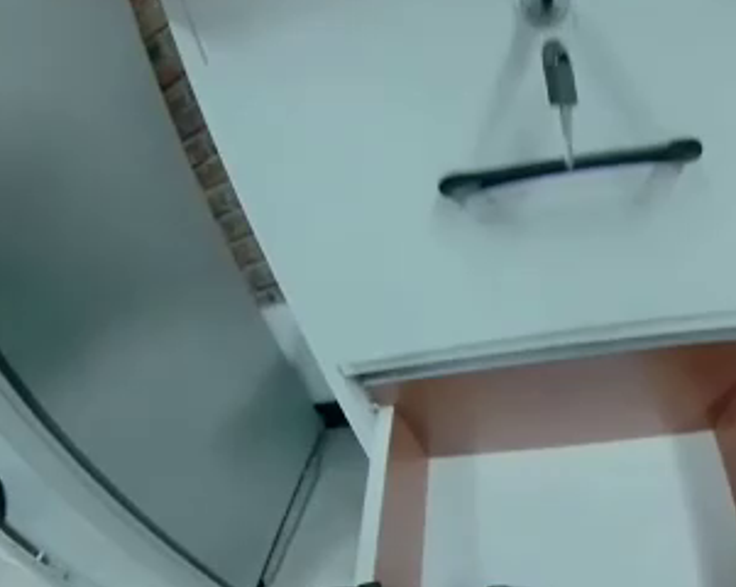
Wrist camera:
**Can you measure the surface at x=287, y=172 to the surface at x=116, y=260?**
about 0.498 meters

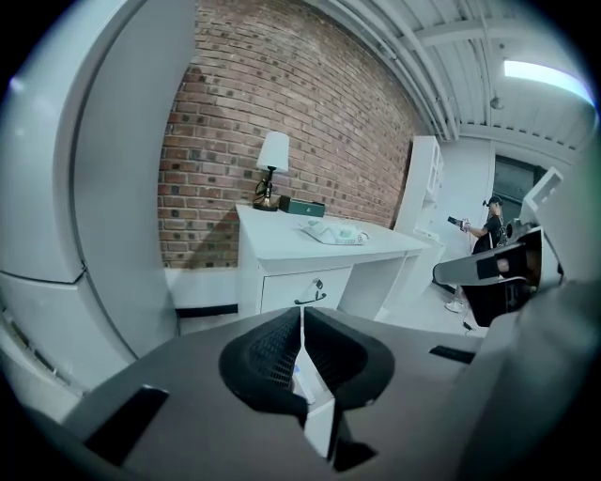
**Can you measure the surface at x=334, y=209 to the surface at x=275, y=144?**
about 0.693 meters

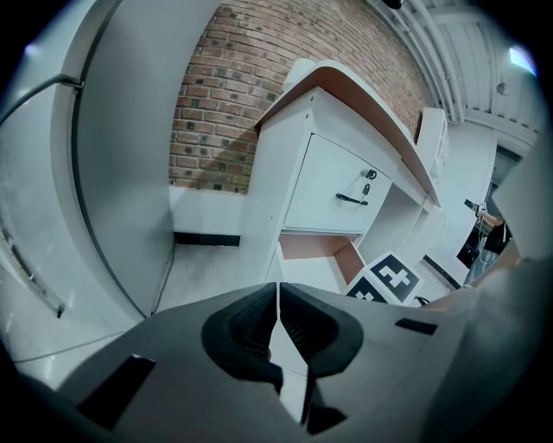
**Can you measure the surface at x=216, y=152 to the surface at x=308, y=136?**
about 0.599 meters

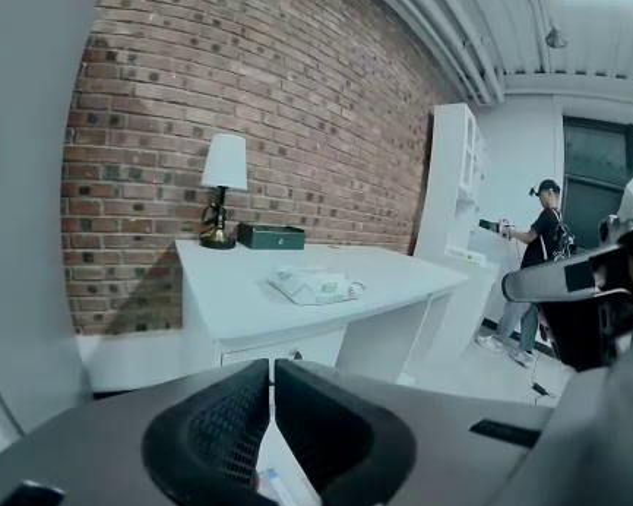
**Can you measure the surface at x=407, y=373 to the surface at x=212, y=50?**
about 1.971 meters

